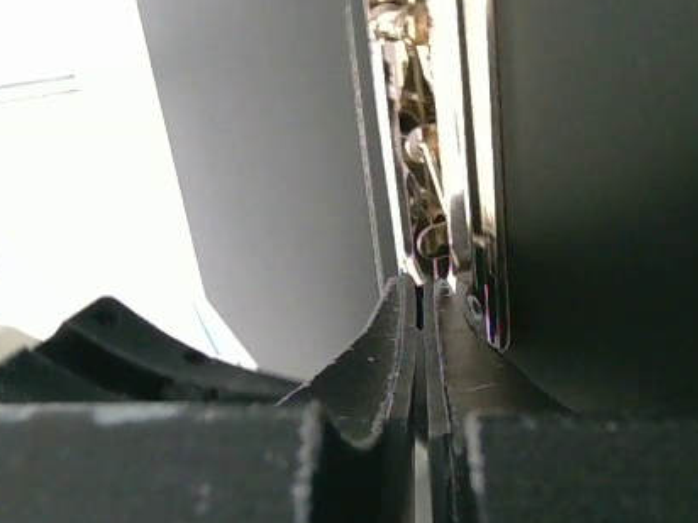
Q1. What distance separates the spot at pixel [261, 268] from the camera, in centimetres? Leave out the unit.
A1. 33.0

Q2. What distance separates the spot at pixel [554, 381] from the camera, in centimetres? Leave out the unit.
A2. 14.5

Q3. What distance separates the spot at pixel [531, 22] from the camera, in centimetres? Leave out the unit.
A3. 11.8

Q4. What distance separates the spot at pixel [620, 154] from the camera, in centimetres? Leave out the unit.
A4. 10.8

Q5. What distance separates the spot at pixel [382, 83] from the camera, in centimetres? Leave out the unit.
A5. 15.4

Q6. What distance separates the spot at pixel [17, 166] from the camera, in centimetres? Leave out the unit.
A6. 88.6

